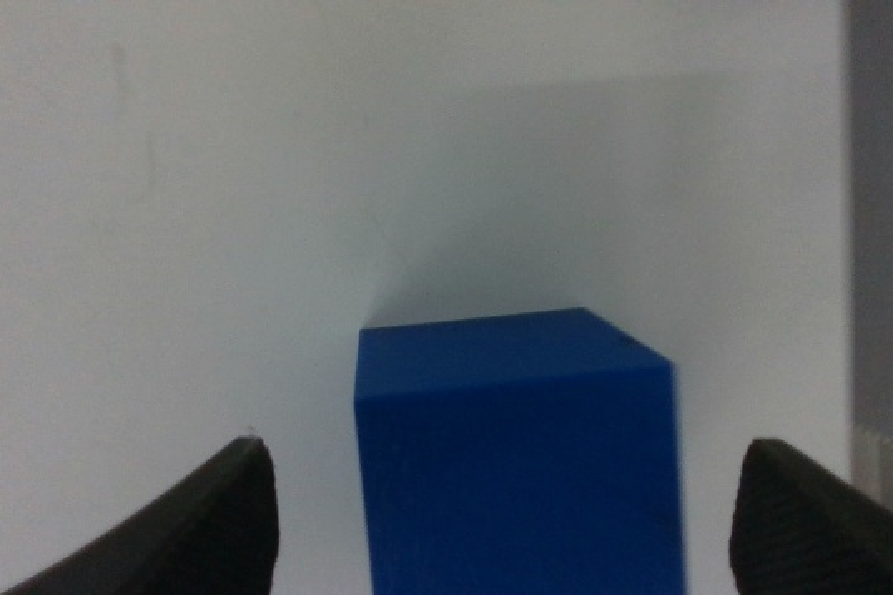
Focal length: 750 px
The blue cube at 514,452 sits 9 millimeters from the gripper's fingertips.
